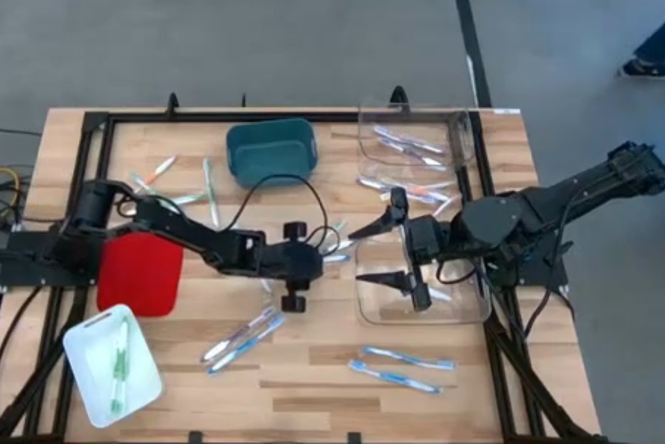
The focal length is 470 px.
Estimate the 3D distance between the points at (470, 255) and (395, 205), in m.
0.126
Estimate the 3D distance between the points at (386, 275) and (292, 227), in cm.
30.6
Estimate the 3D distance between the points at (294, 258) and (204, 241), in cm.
15.8
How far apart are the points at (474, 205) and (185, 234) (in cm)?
43.4
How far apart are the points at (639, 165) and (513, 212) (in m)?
0.247
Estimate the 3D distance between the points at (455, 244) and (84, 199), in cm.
54.8
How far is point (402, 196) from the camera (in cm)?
70.2
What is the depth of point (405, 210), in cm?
71.5
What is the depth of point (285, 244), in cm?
81.3
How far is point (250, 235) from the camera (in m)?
0.855
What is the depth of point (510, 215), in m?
0.594
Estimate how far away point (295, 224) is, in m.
0.952
